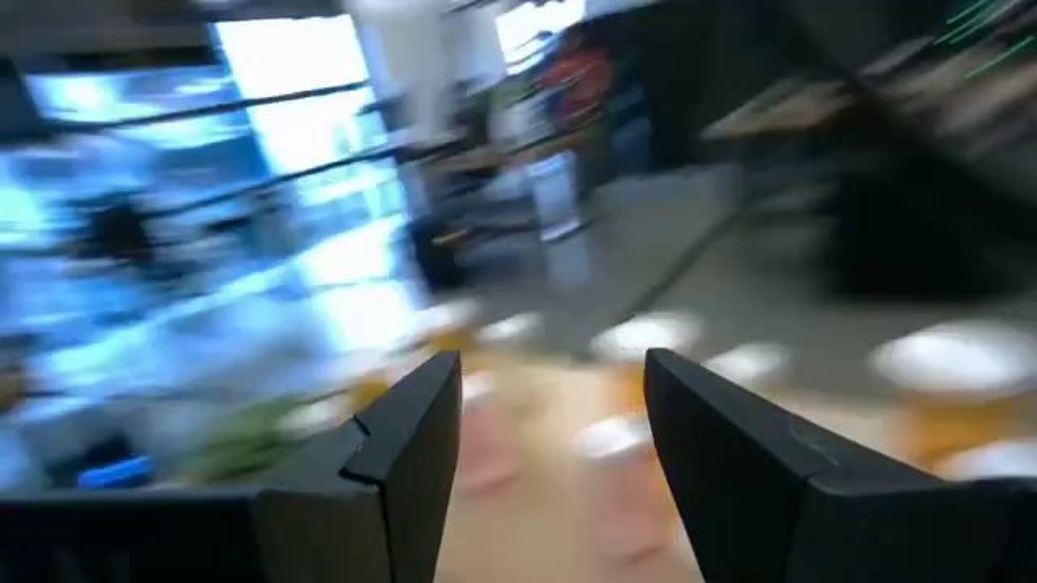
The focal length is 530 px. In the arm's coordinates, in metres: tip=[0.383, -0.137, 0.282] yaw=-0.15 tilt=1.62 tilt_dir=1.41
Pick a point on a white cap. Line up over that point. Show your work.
White cap: at (966, 361)
Spot straight below the gripper: below the picture
Gap right in the picture ~ 0.156 m
Gap up in the picture ~ 0.089 m
Picture right, in the arm's axes = (cos(yaw), sin(yaw)) = (cos(-0.15), sin(-0.15)) = (0.989, -0.149)
Picture up, in the arm's axes = (-sin(yaw), cos(yaw)) = (0.149, 0.989)
Move = gap right * picture right + gap up * picture up = 0.156 * (0.989, -0.149) + 0.089 * (0.149, 0.989) = (0.168, 0.065) m
New position = tip + move = (0.383, -0.137) + (0.168, 0.065) = (0.551, -0.072) m
Length of the move = sqrt(0.168**2 + 0.065**2) = 0.180 m
Lined up before moving (within 0.02 m)? 0.180 >= 0.02, so no
